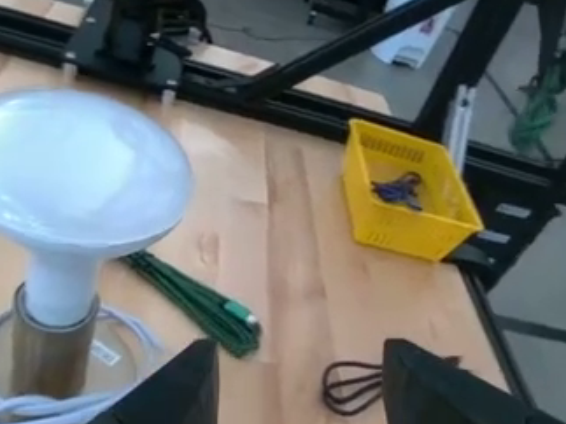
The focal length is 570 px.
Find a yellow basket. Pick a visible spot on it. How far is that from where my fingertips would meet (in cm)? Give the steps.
Where the fingertips would meet: pixel (306, 368), depth ≈ 11.0 cm
Yellow basket: pixel (386, 153), depth ≈ 62.2 cm
Ahead = object depth - fingertip depth = 62.2 - 11.0 = 51.2 cm
Right of the fingertips ≈ 13.6 cm
Down from the fingertips ≈ -14.7 cm
Straight-line distance = √(ahead² + right² + down²) = √(51.2² + 13.6² + (-14.7)²) = 55.0 cm
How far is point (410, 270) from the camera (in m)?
0.533
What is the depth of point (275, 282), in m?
0.463
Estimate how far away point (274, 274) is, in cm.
47.0
